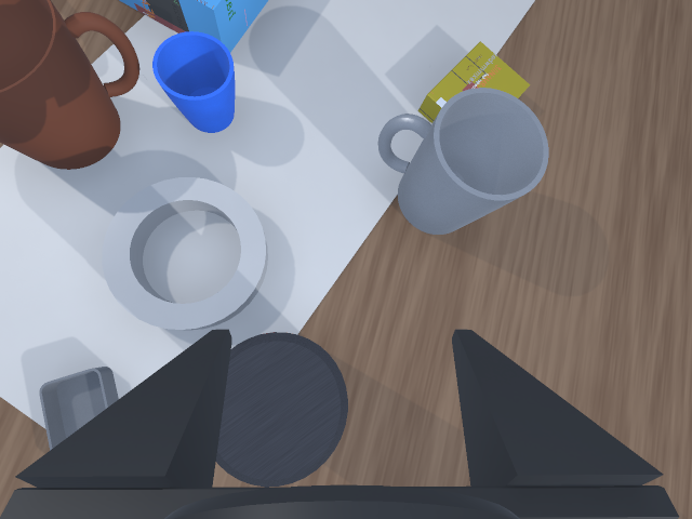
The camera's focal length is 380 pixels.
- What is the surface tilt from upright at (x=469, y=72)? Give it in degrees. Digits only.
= 90
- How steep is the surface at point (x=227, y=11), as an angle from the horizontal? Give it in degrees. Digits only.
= 90
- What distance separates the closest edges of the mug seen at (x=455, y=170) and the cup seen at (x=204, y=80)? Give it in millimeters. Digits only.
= 111
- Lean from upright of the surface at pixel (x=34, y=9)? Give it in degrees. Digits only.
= 3
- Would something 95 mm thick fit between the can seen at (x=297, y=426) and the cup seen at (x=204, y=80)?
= yes
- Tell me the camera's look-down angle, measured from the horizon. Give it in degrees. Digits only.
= 76
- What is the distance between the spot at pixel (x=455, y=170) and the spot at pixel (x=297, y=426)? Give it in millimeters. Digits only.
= 256
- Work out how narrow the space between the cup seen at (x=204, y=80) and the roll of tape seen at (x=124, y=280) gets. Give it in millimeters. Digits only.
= 46
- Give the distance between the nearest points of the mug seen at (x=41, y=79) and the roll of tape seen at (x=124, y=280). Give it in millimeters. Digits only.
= 49
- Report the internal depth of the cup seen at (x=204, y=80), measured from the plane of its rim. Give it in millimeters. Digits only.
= 49
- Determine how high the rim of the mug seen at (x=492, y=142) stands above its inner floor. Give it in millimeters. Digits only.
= 93
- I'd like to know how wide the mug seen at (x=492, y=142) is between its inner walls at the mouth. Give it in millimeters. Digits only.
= 69
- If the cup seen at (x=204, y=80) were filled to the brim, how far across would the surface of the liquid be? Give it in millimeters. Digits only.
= 48
